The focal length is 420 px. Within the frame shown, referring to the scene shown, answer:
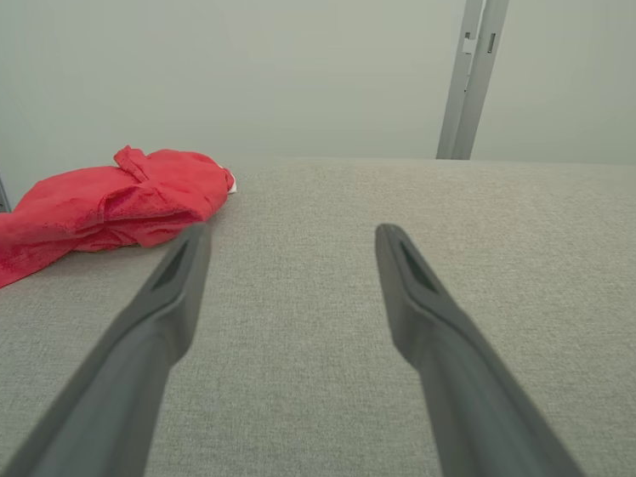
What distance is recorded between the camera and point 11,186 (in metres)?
0.870

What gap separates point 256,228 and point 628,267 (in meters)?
0.317

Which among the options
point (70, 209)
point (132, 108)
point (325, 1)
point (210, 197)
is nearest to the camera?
point (70, 209)

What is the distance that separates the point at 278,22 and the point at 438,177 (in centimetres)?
45.1

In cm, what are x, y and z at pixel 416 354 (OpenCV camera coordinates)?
(1.9, 2.3, 8.6)

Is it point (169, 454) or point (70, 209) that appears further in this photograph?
point (70, 209)

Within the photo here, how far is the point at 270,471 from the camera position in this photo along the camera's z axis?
22.1 cm

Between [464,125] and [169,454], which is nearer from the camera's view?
[169,454]

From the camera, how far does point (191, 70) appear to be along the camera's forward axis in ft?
2.534

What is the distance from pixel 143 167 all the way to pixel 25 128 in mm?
659

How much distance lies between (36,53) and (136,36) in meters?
0.205

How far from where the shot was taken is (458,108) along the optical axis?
85.6 cm

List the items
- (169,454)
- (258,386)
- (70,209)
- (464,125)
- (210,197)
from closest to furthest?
1. (169,454)
2. (258,386)
3. (70,209)
4. (210,197)
5. (464,125)

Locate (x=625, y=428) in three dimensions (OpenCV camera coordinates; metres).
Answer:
(0.175, 0.108, 0.255)

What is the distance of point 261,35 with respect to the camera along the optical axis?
2.460 feet

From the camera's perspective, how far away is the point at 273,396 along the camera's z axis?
0.249 meters

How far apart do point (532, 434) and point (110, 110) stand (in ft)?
2.993

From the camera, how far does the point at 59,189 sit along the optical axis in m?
0.356

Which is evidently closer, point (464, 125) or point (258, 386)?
point (258, 386)

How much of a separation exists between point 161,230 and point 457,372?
30.8 centimetres

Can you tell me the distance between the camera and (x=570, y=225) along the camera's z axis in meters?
0.419

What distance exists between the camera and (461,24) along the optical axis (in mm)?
768

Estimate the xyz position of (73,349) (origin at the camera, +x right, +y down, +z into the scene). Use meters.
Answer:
(-0.161, 0.074, 0.261)
